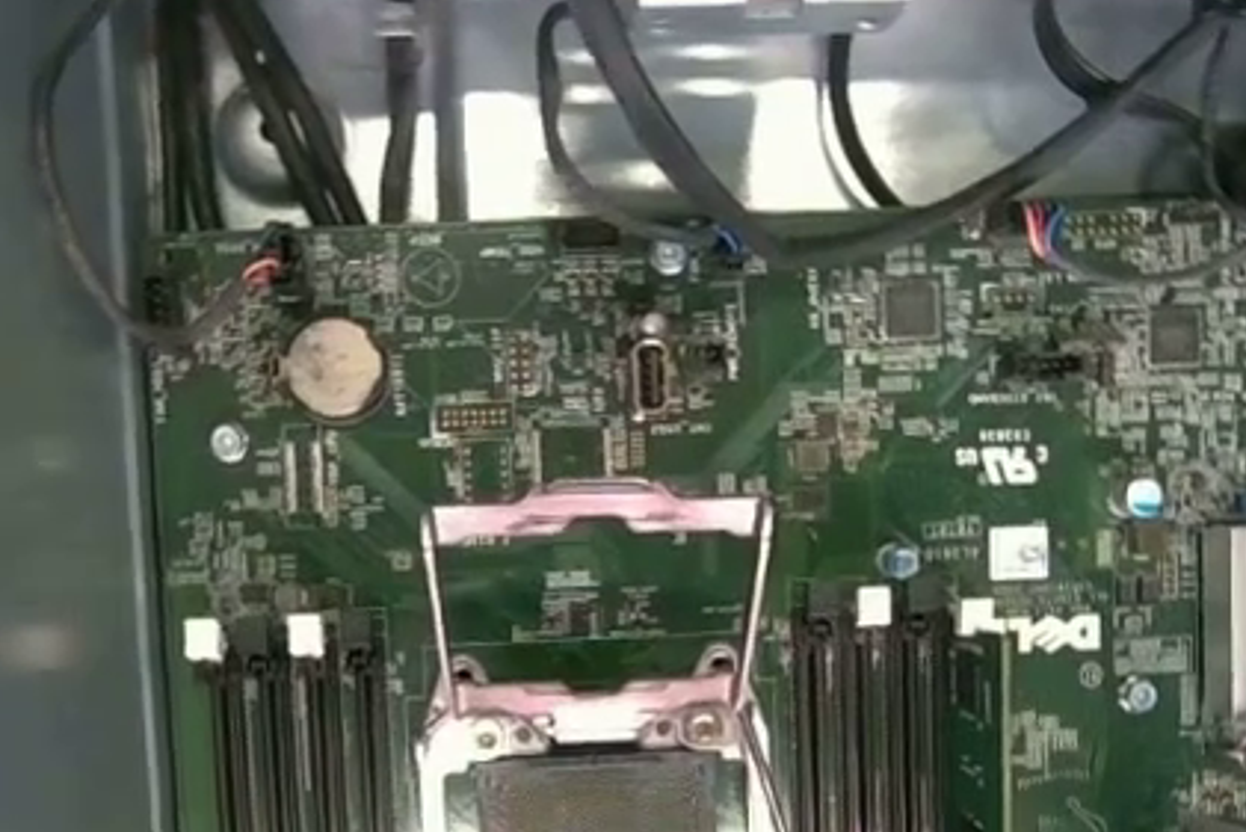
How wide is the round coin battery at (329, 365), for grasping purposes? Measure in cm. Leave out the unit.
2.2
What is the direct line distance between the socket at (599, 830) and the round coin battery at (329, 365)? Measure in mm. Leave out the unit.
114
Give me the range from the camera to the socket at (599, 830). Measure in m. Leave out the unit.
0.254
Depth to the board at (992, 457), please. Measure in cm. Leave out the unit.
25.5
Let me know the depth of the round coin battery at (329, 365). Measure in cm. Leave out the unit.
24.3
